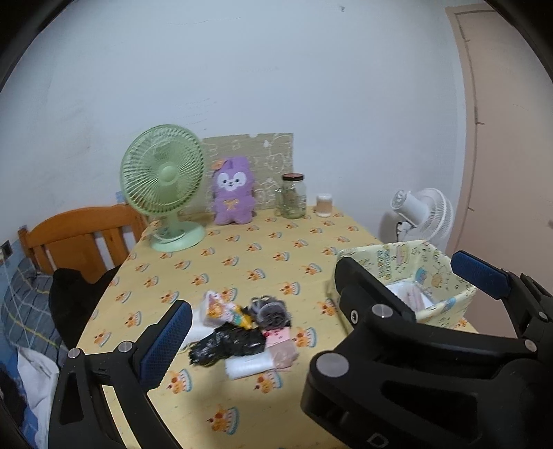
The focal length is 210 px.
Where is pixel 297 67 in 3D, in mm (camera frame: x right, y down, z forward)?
(66, -610, 561)

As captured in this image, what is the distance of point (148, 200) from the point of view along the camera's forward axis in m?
0.407

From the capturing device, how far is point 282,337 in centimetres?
27.8

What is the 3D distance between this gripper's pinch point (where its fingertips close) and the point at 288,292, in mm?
259

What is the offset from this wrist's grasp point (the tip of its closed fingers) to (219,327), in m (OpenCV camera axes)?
(-0.076, 0.077, 0.121)

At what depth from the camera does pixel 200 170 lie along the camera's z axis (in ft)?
1.582

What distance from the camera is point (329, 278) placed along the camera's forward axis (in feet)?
1.362

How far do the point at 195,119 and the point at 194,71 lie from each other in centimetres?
18.6

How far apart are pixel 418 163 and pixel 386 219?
0.331m

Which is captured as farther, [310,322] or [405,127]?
[405,127]

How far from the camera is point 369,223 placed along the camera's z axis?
2.982 feet

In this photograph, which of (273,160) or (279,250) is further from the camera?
(273,160)

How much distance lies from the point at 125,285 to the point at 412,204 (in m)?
0.946

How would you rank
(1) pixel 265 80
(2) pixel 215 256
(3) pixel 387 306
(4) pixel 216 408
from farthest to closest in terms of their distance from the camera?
(1) pixel 265 80 > (2) pixel 215 256 > (4) pixel 216 408 > (3) pixel 387 306

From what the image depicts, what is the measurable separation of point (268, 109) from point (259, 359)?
71.1 centimetres

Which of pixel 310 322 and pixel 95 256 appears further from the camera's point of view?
pixel 95 256

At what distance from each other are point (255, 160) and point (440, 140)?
3.161ft

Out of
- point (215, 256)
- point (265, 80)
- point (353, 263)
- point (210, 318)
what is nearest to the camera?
point (353, 263)

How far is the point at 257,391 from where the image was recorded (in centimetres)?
21.2

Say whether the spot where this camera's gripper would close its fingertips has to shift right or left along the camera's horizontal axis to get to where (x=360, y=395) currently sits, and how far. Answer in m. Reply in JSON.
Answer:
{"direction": "right", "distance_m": 0.019}

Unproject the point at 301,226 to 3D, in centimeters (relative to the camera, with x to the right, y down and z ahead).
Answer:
(7.0, -4.4, 64.2)

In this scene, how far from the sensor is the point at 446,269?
11.14 inches

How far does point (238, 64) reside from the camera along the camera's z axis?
1.714 feet

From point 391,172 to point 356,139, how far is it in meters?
0.230

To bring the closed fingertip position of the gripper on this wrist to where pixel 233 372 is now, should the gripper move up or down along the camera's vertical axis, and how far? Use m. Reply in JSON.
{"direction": "down", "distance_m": 0.127}

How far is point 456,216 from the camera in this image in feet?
3.125

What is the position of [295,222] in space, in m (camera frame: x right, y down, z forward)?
(0.054, -0.061, 0.675)
